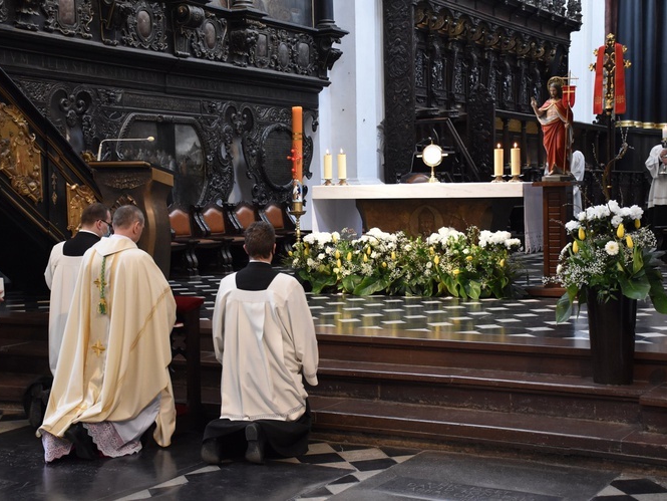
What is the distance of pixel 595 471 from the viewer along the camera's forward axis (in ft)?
18.0

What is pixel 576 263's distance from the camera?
6.04 meters

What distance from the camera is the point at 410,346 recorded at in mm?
6946

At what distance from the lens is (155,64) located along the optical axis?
12987mm

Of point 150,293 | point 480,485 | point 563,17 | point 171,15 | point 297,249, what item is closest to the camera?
point 480,485

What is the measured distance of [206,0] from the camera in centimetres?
1334

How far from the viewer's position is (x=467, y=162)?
52.6ft

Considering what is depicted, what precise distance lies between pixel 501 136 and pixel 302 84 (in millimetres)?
4462

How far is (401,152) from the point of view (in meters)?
16.8

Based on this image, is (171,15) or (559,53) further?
(559,53)

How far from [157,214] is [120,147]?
4.27m

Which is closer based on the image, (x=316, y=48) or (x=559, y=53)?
(x=316, y=48)

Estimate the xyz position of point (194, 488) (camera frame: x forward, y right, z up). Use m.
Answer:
(5.33, -0.76, -1.30)

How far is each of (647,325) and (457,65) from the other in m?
12.3

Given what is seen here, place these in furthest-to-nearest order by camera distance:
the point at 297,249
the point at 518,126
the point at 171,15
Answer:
the point at 518,126 > the point at 171,15 > the point at 297,249

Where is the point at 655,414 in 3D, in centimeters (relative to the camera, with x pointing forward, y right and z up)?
(570, 190, -96)

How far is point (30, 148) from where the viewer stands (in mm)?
9495

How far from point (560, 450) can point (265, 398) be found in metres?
1.77

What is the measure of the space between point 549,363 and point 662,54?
21.3 metres

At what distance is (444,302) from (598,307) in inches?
138

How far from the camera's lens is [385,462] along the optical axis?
5805 mm

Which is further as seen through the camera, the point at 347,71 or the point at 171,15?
the point at 347,71

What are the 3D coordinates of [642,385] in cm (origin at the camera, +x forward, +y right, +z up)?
(605, 193, -84)
